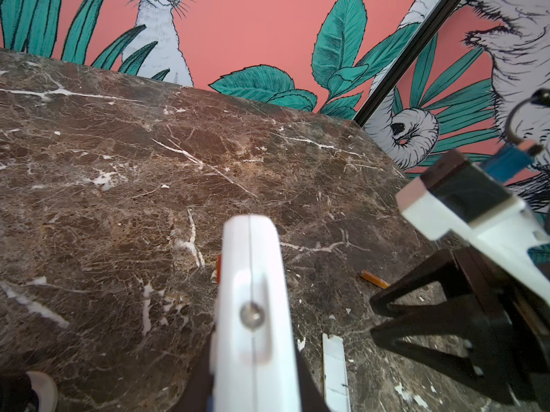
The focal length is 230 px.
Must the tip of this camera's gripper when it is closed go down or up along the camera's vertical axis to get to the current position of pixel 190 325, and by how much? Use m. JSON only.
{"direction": "down", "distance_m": 0.049}

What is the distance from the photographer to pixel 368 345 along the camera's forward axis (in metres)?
0.275

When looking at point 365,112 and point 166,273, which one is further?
point 365,112

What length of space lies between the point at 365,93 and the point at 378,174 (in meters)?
0.323

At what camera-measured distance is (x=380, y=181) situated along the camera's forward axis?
0.568 m

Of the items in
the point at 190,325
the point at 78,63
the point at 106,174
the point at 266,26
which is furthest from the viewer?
the point at 266,26

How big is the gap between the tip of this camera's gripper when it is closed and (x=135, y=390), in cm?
12.9

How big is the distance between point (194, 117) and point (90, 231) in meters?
0.255

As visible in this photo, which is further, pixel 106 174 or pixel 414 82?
pixel 414 82

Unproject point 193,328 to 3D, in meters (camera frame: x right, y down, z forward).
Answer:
(-0.071, 0.098, 0.197)

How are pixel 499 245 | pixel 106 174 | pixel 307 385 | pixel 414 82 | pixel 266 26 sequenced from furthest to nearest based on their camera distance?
pixel 414 82
pixel 266 26
pixel 106 174
pixel 499 245
pixel 307 385

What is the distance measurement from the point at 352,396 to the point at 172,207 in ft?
0.830

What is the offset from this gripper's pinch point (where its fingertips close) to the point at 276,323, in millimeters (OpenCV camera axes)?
(12, -18, -29)

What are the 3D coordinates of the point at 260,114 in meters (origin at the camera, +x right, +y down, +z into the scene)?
(-0.035, -0.191, 0.508)

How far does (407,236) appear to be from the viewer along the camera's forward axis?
467 millimetres

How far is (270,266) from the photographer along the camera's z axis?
0.247 ft

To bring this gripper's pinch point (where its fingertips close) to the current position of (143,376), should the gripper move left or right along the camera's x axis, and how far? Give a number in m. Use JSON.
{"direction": "left", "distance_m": 0.084}

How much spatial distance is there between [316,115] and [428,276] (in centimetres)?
54.4

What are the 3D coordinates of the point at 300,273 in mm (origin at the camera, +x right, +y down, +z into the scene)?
(29, 76, 290)

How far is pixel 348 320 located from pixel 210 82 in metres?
0.497

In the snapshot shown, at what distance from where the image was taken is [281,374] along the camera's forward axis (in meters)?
0.059

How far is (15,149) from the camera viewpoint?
0.681 feet

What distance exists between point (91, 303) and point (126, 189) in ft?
0.387

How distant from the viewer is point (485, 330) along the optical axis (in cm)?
15.4

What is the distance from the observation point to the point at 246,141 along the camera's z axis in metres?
0.417

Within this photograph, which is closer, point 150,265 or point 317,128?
point 150,265

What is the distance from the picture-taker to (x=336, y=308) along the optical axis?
284mm
